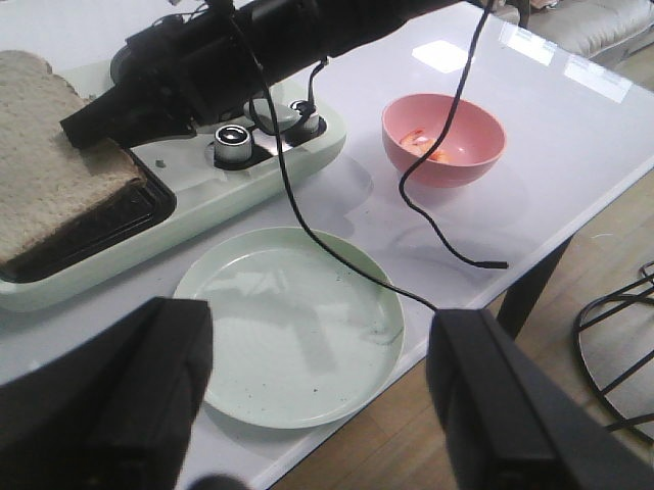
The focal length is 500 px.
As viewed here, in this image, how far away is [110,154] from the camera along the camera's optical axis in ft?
1.167

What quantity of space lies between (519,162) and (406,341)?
12.07 inches

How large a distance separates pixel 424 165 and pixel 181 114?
0.252 metres

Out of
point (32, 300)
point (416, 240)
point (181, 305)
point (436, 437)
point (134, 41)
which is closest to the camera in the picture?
point (181, 305)

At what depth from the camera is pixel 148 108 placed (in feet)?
1.106

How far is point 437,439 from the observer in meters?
1.155

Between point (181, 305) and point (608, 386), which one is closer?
point (181, 305)

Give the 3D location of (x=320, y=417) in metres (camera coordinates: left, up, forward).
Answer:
(0.005, -0.137, 0.354)

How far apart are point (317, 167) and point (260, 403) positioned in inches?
9.39

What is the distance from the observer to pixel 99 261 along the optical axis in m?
0.376

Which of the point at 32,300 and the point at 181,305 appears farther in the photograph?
the point at 32,300

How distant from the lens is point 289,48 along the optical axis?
338 mm

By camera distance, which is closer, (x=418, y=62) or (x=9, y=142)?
(x=9, y=142)

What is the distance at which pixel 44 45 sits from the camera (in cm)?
68.8

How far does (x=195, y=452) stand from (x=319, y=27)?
29.4 centimetres

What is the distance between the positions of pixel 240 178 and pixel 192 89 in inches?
4.95

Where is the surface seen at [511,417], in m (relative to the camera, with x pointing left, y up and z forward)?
(-0.028, -0.030, 0.078)

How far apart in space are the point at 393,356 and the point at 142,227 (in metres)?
0.221

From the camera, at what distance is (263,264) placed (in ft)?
1.473

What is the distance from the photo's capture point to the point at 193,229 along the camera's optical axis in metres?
0.430

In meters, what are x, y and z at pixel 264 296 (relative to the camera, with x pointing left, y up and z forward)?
(0.054, -0.063, 0.425)

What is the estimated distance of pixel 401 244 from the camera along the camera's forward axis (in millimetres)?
493

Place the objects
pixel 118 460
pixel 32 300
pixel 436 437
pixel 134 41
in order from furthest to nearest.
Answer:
pixel 436 437 > pixel 32 300 > pixel 134 41 > pixel 118 460
